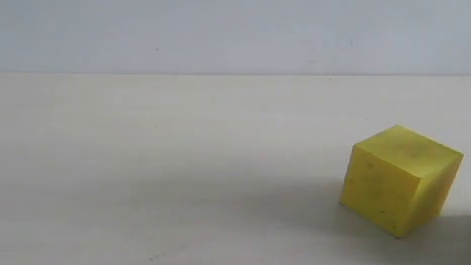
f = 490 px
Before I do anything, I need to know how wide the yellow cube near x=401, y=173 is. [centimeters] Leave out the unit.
8.5
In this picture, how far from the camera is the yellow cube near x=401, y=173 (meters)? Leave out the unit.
0.374
